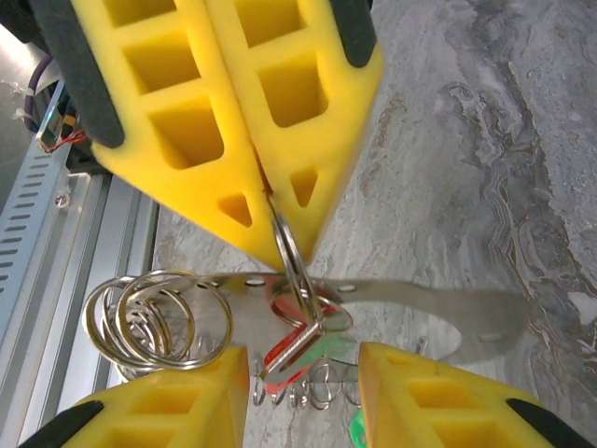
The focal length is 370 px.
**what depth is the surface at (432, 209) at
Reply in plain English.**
In this image, the depth of the surface at (432, 209) is roughly 27.9 centimetres.

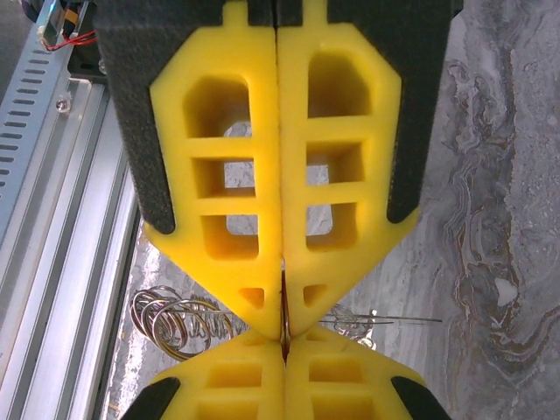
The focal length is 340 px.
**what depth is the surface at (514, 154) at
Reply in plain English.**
In this image, the depth of the surface at (514, 154) is roughly 30.8 centimetres.

